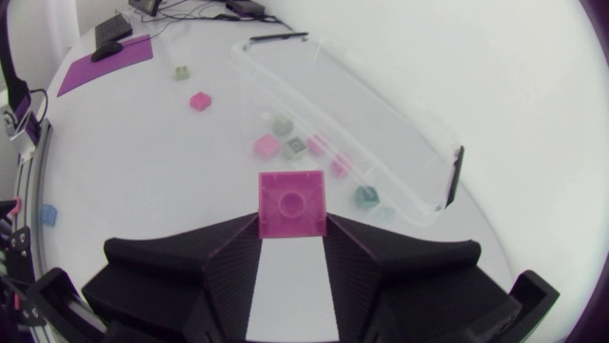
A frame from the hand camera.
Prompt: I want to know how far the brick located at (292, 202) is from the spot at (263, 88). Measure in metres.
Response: Roughly 0.141 metres.

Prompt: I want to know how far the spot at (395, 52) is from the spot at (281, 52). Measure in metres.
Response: Roughly 0.400 metres.

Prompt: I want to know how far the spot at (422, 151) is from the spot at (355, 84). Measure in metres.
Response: Roughly 0.147 metres.

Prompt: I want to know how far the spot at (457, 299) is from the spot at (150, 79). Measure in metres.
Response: Roughly 0.595 metres.

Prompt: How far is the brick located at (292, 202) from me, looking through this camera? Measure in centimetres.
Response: It's roughly 9.6 centimetres from the lens.

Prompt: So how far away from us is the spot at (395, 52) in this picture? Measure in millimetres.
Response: Approximately 509 millimetres.

